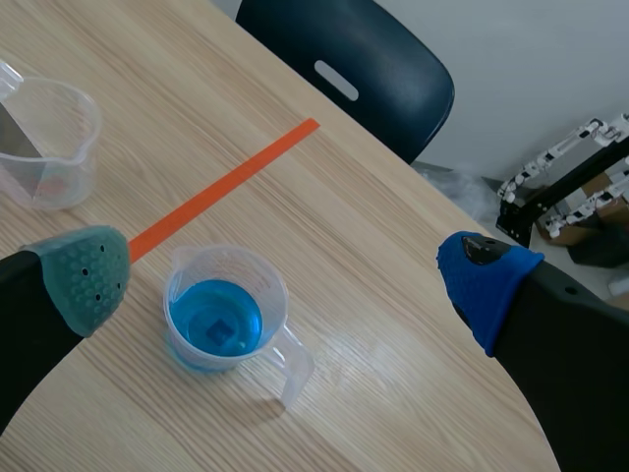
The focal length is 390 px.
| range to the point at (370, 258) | 47 centimetres. |
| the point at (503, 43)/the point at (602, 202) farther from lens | The point at (602, 202). |
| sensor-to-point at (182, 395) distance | 32 centimetres. |
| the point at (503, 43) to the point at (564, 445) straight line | 143 centimetres. |
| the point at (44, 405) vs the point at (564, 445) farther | The point at (44, 405). |
